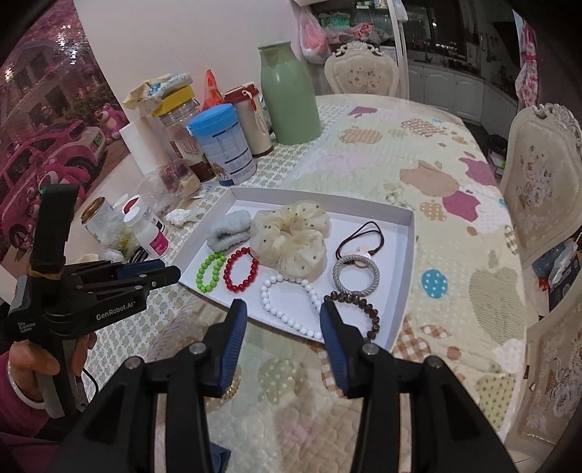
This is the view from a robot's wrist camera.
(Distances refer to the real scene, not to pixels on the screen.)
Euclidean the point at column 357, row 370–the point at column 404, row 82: 72.0 inches
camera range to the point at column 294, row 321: 10.2 inches
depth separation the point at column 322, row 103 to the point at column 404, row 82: 14.3 inches
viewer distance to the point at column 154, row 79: 13.4 inches
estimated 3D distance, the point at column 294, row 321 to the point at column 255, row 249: 4.6 inches
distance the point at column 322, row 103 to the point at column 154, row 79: 24.3 inches
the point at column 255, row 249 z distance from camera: 12.5 inches
